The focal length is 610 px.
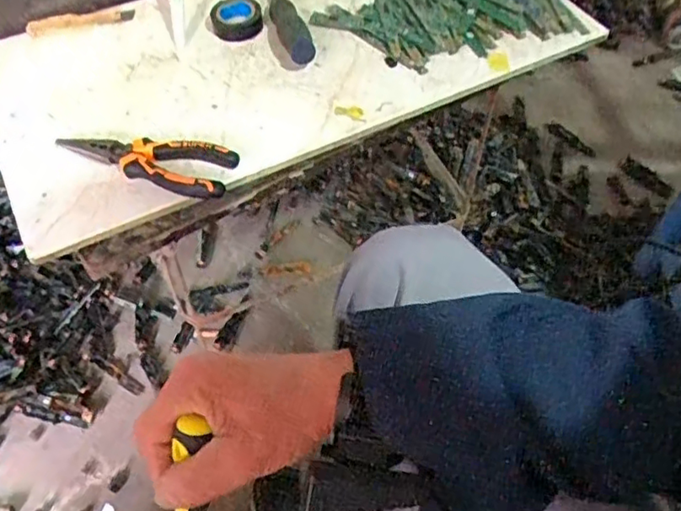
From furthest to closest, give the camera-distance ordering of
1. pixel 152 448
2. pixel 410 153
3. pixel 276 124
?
pixel 410 153, pixel 276 124, pixel 152 448

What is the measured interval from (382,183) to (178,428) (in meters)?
0.78

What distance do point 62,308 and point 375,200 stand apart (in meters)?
0.53

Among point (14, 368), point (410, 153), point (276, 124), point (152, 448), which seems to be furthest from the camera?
point (410, 153)

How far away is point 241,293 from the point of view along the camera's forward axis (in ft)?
3.18

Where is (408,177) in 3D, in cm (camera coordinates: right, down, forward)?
(11.5, -13.2, 103.1)

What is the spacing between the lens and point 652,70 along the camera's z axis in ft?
3.62

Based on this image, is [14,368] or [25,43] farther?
[14,368]

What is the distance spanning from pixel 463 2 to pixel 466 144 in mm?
414

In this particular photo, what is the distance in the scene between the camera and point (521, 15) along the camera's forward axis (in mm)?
622

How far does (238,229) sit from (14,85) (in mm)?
485

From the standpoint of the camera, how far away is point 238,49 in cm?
61.6

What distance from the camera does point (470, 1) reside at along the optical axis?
0.63 metres

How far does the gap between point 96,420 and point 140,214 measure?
18.85 inches

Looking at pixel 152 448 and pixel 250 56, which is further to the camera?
pixel 250 56

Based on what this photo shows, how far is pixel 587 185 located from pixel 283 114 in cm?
67.2

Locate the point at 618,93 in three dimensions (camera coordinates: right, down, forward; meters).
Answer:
(0.519, -0.303, 1.138)

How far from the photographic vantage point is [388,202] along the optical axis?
1046 millimetres

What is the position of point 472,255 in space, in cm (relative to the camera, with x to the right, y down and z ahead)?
(9.7, 0.0, 44.7)

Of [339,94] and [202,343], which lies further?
[202,343]

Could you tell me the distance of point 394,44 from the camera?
2.006 feet

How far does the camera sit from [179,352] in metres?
0.92

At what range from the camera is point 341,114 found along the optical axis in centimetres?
56.7
